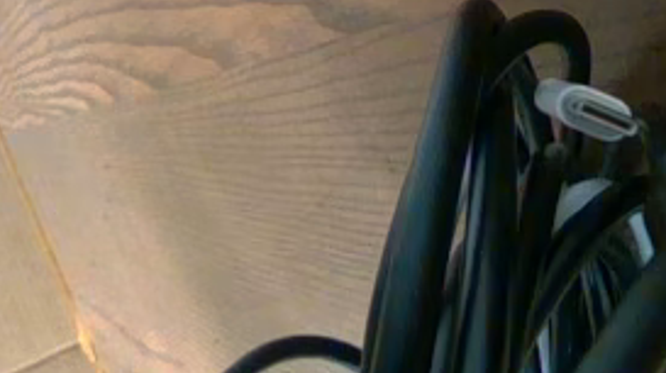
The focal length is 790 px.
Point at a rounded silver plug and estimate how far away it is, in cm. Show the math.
Pixel: (591, 118)
Edge pixels: (536, 88), (639, 133)
Span in the image = sqrt((639 - 536)**2 + (133 - 88)**2) = 112 px
Real span ~ 1.6 cm
Depth = focal length * real span / span in the image = 790 * 1.6 / 112 = 11.3 cm
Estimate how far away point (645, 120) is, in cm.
11.7
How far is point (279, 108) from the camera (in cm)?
25.8
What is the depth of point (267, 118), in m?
0.268
